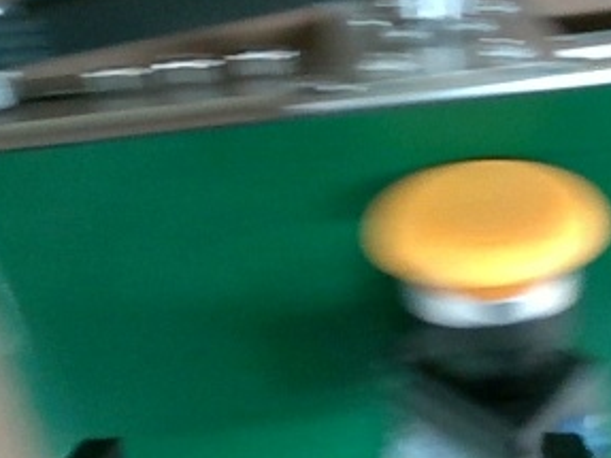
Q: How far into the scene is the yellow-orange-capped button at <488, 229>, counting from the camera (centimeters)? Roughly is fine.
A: 16
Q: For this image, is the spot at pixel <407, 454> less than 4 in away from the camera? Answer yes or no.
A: no
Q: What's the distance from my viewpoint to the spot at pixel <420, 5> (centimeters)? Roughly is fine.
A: 18
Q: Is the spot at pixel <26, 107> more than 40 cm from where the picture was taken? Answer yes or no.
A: no
